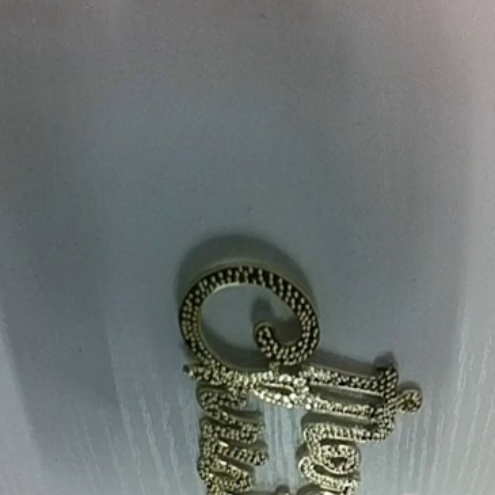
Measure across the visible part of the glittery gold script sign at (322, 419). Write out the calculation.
Physical size: about 5.7 cm
Opposite edges: (201, 435), (416, 408)
Size in the image = sqrt((416 - 201)^2 + (435 - 408)^2) = 217 px
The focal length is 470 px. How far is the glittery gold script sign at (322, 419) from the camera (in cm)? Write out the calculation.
Distance from the camera = focal length * physical size / size in the image = 470 * 5.7 / 217 = 12.3 cm
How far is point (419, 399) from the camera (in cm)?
11.3
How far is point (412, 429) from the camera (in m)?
0.116
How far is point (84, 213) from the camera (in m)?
0.101
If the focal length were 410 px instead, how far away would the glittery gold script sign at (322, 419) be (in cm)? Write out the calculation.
Distance from the camera = focal length * physical size / size in the image = 410 * 5.7 / 217 = 10.8 cm
